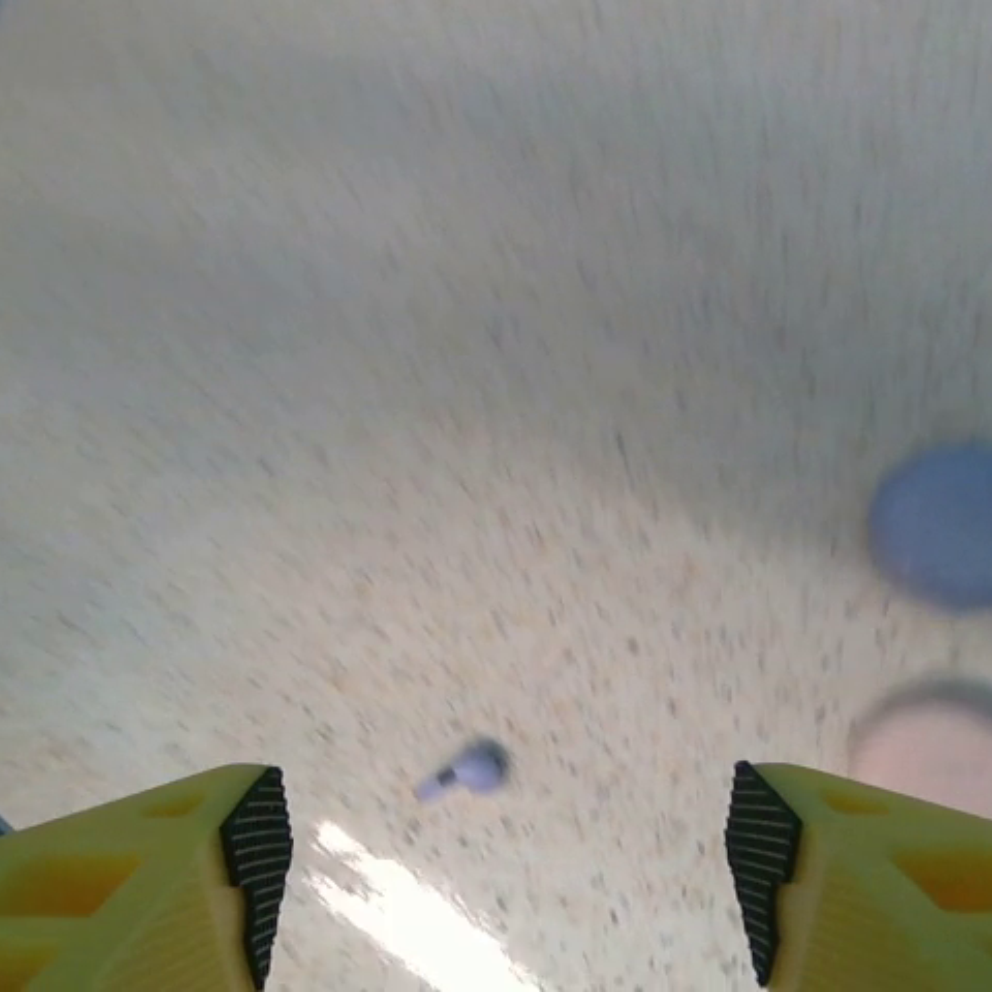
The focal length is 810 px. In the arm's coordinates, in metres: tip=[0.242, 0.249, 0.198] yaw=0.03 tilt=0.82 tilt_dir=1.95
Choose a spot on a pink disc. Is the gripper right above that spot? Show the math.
Pink disc: at (947, 755)
Spot straight below the gripper: (704, 769)
Offset right in the picture ≈ 0.069 m
Offset up in the picture ≈ 0.004 m
Picture right, in the arm's axes = (cos(yaw), sin(yaw)) = (cos(0.03), sin(0.03)) = (1.000, 0.030)
Picture up, in the arm's axes = (-sin(yaw), cos(yaw)) = (-0.030, 1.000)
Move = offset right × picture right + offset up × picture up = 0.069 × (1.000, 0.030) + 0.004 × (-0.030, 1.000) = (0.069, 0.006) m
Goal = tip + move = (0.242, 0.249) + (0.069, 0.006) = (0.311, 0.255) m
Distance to move = √(0.069² + 0.006²) = 0.069 m
Lined up (within 0.02 m)? 0.069 ≥ 0.02, so no
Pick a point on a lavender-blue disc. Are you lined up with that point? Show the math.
Lavender-blue disc: at (962, 523)
Spot straight below the gripper: (704, 769)
Offset right in the picture ≈ 0.082 m
Offset up in the picture ≈ 0.069 m
Picture right, in the arm's axes = (cos(yaw), sin(yaw)) = (cos(0.03), sin(0.03)) = (1.000, 0.030)
Picture up, in the arm's axes = (-sin(yaw), cos(yaw)) = (-0.030, 1.000)
Move = offset right × picture right + offset up × picture up = 0.082 × (1.000, 0.030) + 0.069 × (-0.030, 1.000) = (0.080, 0.071) m
Goal = tip + move = (0.242, 0.249) + (0.080, 0.071) = (0.322, 0.320) m
Distance to move = √(0.080² + 0.071²) = 0.107 m
Lined up (within 0.02 m)? 0.107 ≥ 0.02, so no
